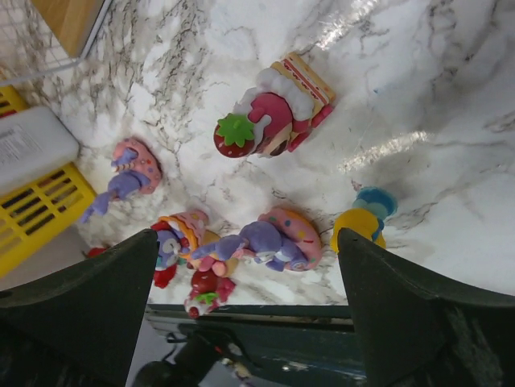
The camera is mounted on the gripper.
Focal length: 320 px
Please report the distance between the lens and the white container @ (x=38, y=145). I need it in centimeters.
Approx. 40.0 cm
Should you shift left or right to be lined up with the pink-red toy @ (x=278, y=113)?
Right
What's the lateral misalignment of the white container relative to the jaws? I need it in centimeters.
27.6 cm left
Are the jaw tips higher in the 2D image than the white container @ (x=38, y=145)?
No
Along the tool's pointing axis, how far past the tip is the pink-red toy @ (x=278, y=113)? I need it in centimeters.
Approx. 5.6 cm
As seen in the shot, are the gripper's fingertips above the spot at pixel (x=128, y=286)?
Yes
